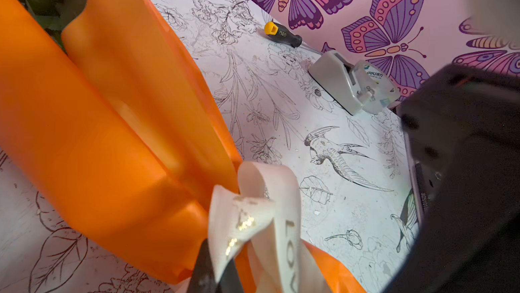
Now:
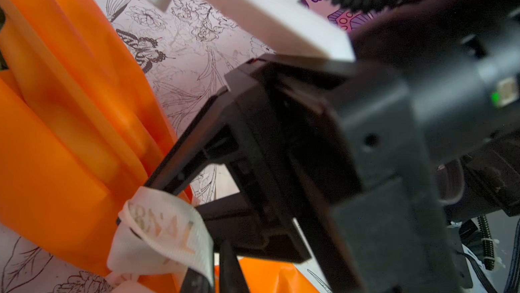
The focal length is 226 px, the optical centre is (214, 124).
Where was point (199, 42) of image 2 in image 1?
[220, 45]
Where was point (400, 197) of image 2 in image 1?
moved
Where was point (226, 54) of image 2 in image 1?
[246, 59]
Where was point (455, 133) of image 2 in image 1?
moved
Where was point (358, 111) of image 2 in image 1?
moved
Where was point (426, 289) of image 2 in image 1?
moved
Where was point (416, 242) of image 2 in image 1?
moved
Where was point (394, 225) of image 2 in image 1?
moved
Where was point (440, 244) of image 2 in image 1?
moved
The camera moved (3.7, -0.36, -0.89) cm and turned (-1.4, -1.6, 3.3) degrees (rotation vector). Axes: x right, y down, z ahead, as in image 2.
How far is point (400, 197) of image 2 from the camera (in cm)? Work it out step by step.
Same point in image 1: it moved, so can't triangulate
Depth by eye ≈ 4.7 cm
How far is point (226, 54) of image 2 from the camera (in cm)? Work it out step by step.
Same point in image 1: (246, 59)
Lens distortion: small
With the camera's turn undone = (246, 59) rotated by (1.4, 1.6, -3.3) degrees = (249, 51)
Disparity in x = 249 - 226 = 23 px
Pixels from centre = 249 - 214 = 35 px
Depth = (focal length · move right - pixels from centre · move ahead) / disparity = (226 · 3.7 - 35 · (-0.89)) / 23 = (836.2 - (-31.15)) / 23 = 867.35 / 23 = 37.7 cm
